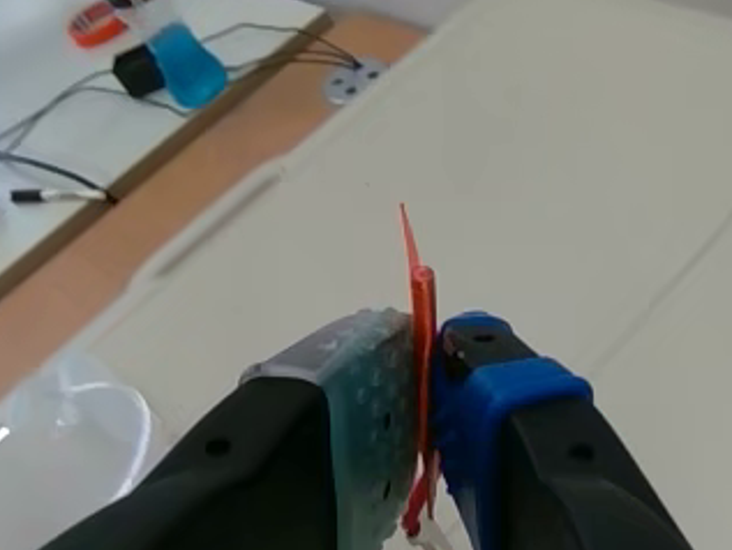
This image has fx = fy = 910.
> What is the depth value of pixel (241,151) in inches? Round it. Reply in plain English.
The depth of pixel (241,151) is 40 inches.
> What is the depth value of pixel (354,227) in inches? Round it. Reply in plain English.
The depth of pixel (354,227) is 20 inches.
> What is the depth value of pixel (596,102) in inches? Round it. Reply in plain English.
The depth of pixel (596,102) is 20 inches.
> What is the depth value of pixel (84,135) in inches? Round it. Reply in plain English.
The depth of pixel (84,135) is 45 inches.
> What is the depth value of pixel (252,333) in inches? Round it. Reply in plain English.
The depth of pixel (252,333) is 19 inches.
